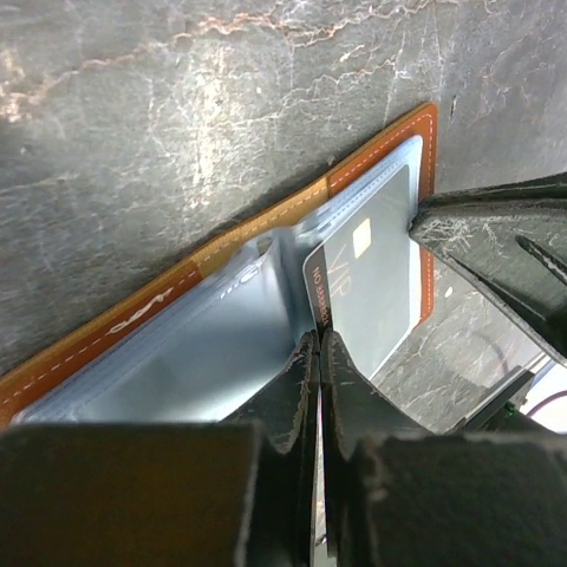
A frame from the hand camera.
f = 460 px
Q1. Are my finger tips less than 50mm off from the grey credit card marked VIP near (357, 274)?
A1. Yes.

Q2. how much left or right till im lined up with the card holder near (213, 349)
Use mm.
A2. 28mm to the left.

